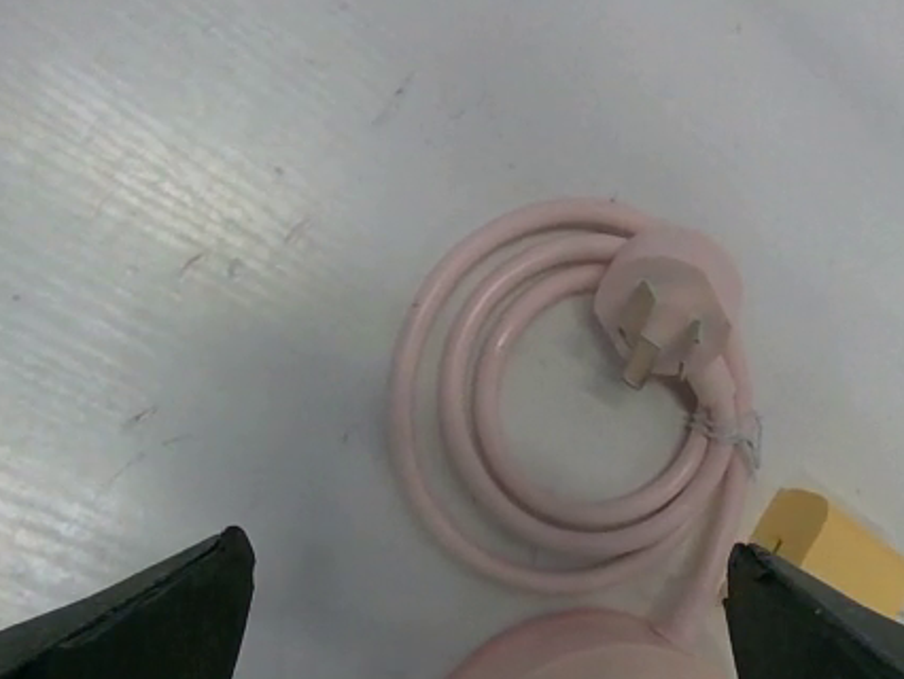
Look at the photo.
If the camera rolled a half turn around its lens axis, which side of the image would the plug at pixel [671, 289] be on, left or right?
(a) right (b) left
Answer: b
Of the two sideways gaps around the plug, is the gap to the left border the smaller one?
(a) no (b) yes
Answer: a
